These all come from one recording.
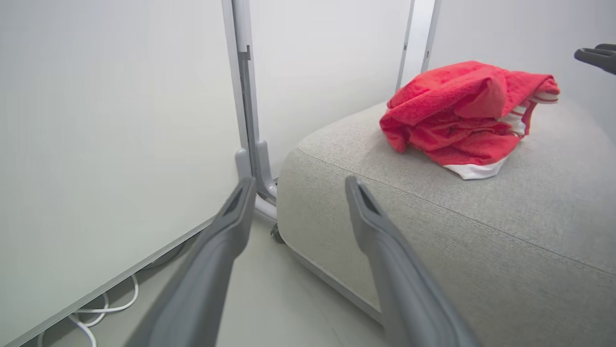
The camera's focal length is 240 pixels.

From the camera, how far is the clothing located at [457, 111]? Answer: around 28.9 cm
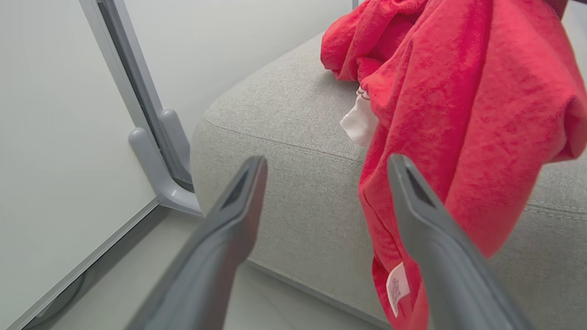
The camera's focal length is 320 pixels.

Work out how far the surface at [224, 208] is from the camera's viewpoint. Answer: around 8.7 cm
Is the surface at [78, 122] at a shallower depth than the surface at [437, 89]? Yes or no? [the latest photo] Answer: no
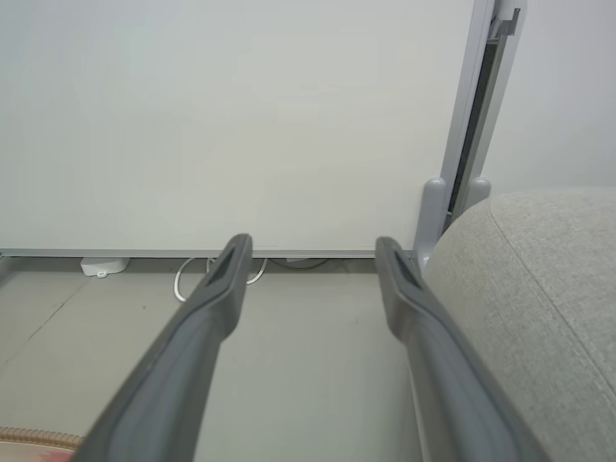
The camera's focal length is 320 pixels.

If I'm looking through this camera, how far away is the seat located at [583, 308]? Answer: around 17.0 cm
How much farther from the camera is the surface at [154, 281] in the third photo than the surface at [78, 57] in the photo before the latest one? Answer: 16.7 cm
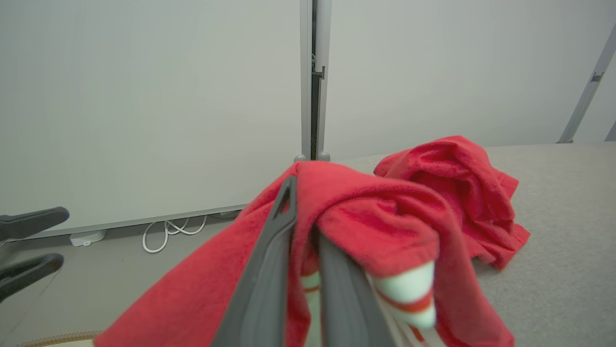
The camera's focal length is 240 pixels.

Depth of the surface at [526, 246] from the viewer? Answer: around 25.3 cm
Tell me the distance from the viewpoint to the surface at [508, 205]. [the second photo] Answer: around 12.7 cm
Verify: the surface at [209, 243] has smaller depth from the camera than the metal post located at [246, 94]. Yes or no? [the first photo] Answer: yes
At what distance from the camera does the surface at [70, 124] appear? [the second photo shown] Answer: around 56.5 cm
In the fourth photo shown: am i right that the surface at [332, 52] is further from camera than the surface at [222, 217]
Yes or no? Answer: no
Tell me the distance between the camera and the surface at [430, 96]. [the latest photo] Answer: around 76.2 cm
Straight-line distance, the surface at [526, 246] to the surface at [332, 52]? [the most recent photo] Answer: around 58.2 cm
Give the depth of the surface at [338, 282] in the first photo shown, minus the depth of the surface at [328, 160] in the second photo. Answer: 11.6 cm
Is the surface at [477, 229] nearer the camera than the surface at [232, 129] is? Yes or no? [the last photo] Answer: yes
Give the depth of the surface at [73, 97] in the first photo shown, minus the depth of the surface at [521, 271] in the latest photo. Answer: 13.6 cm
